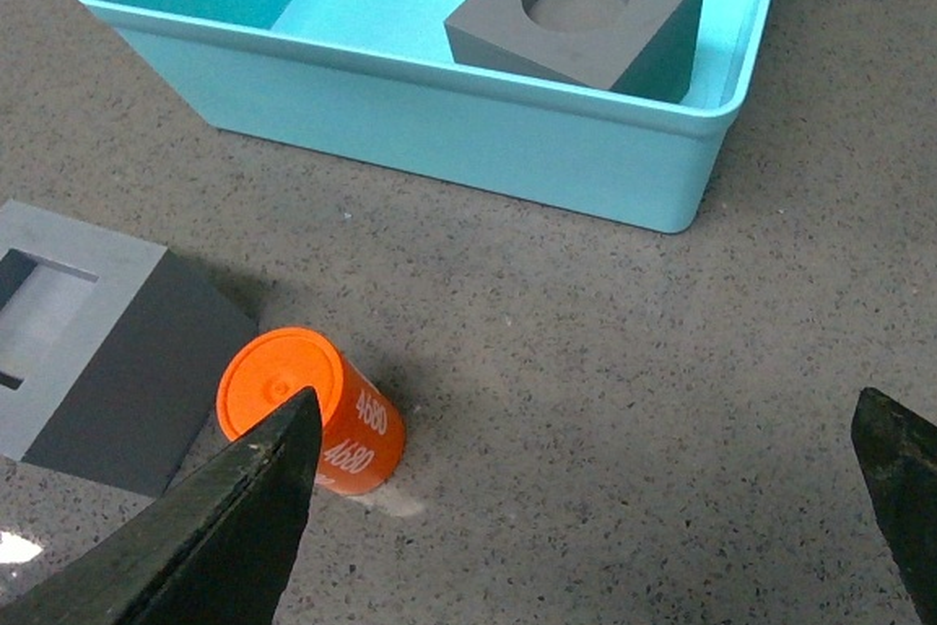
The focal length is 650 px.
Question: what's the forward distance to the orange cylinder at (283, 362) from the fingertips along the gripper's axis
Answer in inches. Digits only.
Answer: 4.0

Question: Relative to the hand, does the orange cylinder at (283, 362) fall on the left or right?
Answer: left

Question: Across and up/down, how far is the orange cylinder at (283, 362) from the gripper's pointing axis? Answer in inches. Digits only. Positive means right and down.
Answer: [-3.6, 2.9]

